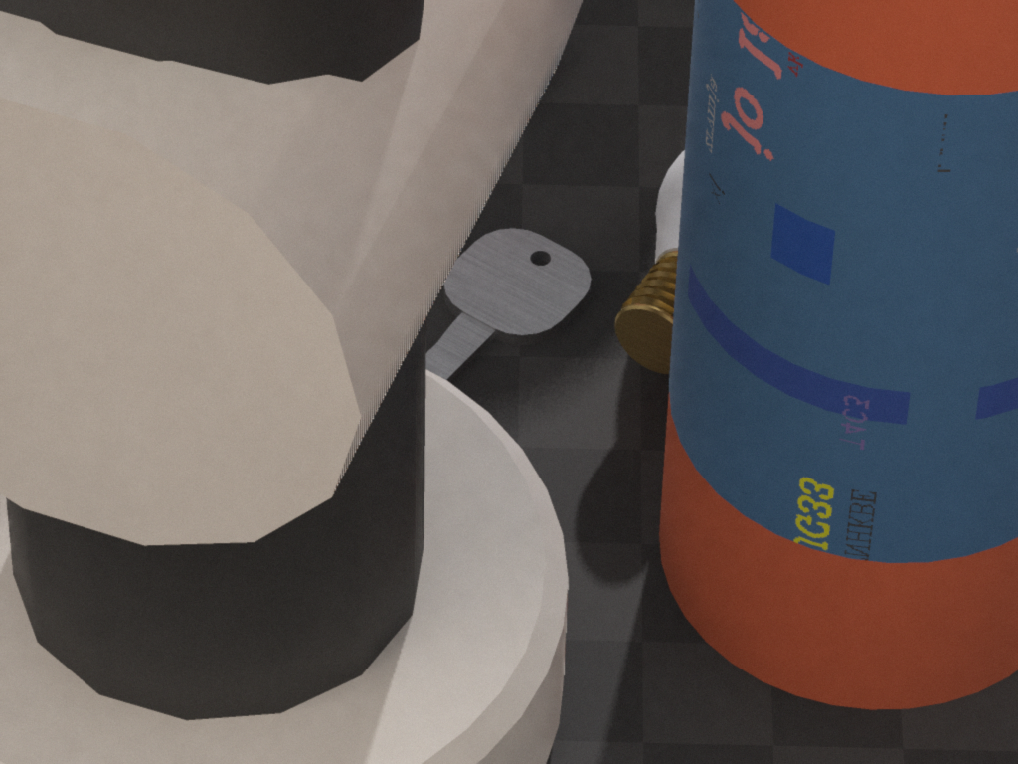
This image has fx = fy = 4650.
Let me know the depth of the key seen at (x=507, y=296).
It's 87.7 centimetres away.
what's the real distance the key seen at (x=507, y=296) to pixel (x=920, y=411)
Best guess: 13.8 centimetres.
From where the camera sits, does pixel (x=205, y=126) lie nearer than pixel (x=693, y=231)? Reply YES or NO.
YES
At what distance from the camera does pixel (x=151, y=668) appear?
It's 75.9 centimetres away.
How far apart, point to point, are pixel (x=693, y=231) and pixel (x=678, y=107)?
About 15.3 centimetres, straight-line.
